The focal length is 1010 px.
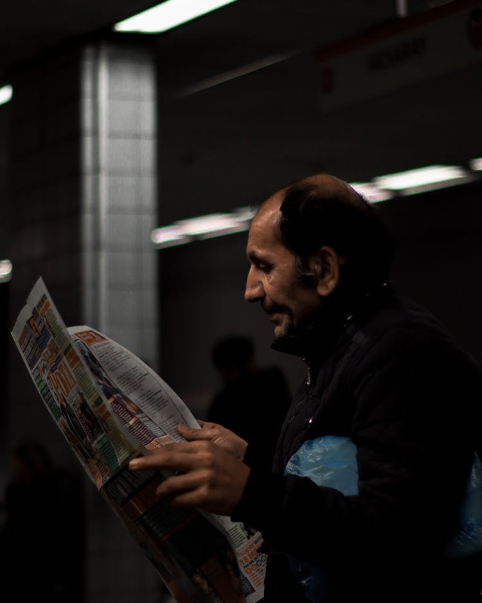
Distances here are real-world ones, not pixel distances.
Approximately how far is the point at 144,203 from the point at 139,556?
2023 millimetres

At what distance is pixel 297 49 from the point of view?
646 cm

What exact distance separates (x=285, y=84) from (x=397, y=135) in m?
1.73

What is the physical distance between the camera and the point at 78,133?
5.95 metres

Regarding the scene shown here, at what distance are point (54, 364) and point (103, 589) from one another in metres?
4.50

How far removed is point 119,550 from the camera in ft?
18.5

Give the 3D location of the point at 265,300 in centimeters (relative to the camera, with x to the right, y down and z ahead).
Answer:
(4, 0, 150)

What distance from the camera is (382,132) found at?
27.8 feet

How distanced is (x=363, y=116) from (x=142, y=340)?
10.3 ft

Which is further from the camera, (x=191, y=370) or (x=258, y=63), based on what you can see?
(x=191, y=370)

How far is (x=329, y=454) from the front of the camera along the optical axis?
1.34 m

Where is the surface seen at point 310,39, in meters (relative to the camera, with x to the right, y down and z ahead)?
(0.43, -1.63, 6.30)

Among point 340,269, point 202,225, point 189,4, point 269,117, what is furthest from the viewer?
point 202,225

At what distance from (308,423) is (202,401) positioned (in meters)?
12.8

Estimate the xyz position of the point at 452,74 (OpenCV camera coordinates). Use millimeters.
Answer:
(1441, -1550, 6910)

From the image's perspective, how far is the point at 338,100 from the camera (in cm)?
461

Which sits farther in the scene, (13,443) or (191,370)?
(191,370)

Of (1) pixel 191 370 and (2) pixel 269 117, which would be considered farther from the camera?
(1) pixel 191 370

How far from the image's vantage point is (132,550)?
223 inches

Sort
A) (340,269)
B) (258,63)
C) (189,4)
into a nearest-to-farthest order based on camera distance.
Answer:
(340,269) → (189,4) → (258,63)

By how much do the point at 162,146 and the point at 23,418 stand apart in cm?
338

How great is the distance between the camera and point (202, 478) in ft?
3.94

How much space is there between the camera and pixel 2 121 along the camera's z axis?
7754mm
